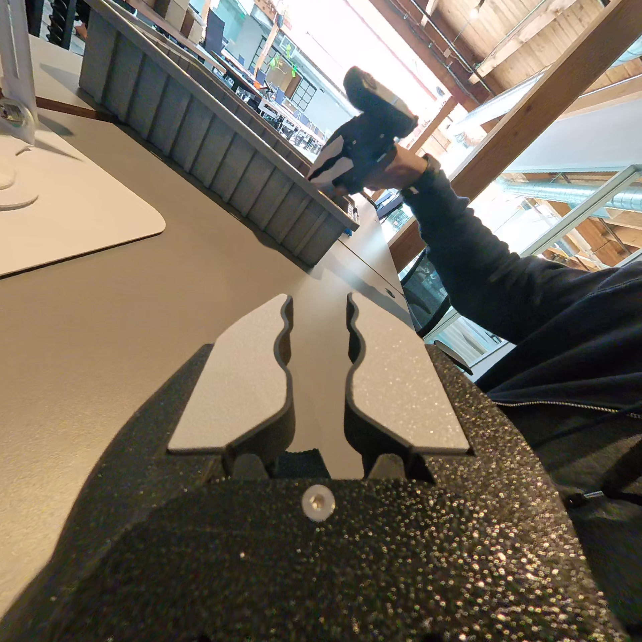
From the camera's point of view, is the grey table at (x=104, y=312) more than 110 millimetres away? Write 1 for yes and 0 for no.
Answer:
1
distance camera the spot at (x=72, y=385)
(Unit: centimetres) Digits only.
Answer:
13
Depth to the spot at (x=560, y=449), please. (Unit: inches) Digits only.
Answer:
11
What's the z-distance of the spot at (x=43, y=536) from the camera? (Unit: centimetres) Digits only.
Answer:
10
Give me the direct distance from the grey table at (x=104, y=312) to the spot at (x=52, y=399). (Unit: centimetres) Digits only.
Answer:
6
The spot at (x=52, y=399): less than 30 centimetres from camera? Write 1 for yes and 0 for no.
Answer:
1
